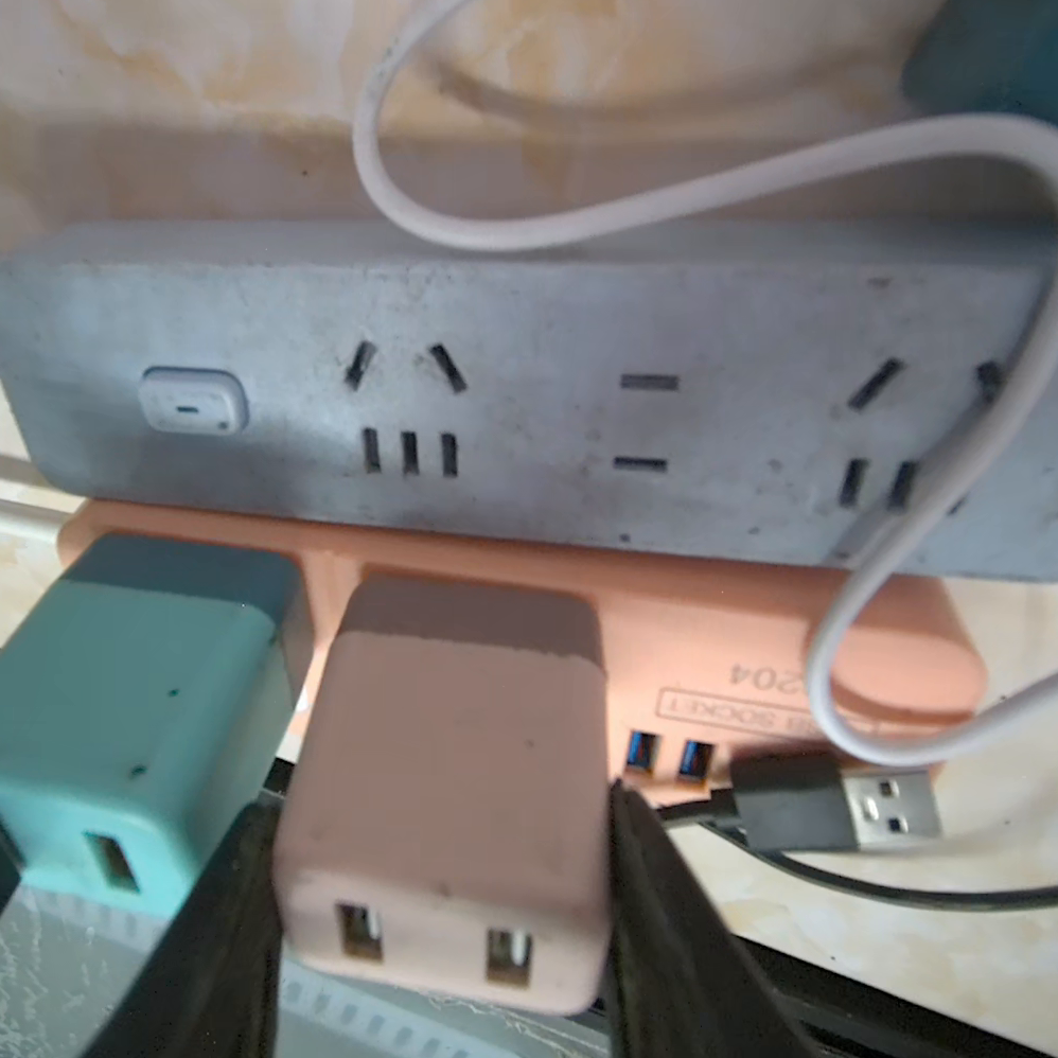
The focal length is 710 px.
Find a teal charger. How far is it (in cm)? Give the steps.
Pixel: (118, 695)
Edge pixels: (19, 627), (257, 794)
Span in pixels = √((257 - 19)² + (794 - 627)²) = 291 px
Physical span ≈ 4.4 cm
Distance = focal length × physical span / span in pixels = 710 × 4.4 / 291 = 10.7 cm
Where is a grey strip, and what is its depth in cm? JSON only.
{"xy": [536, 321], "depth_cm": 10.1}
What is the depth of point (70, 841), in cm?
9.5
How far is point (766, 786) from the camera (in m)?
0.116
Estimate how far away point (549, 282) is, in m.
0.098
